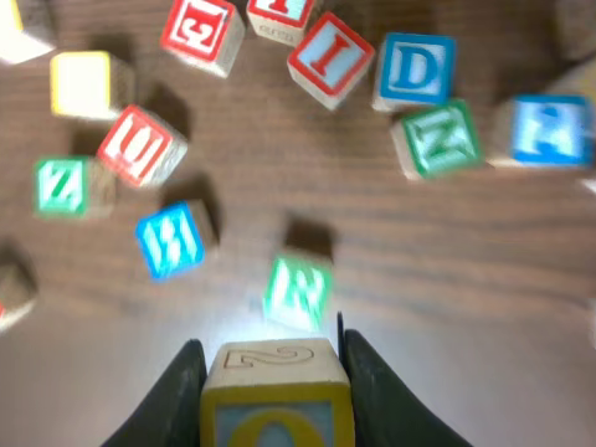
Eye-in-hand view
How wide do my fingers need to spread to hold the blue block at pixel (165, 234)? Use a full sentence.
To grasp the blue block at pixel (165, 234), the gripper must open about 3.2 centimeters.
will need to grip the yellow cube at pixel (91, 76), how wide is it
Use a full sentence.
The yellow cube at pixel (91, 76) is roughly 4.2 centimeters across.
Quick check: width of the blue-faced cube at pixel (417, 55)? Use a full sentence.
To grasp the blue-faced cube at pixel (417, 55), the gripper must open about 3.4 centimeters.
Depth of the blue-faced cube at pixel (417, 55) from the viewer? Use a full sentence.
The camera is separated from the blue-faced cube at pixel (417, 55) by 18.4 centimeters.
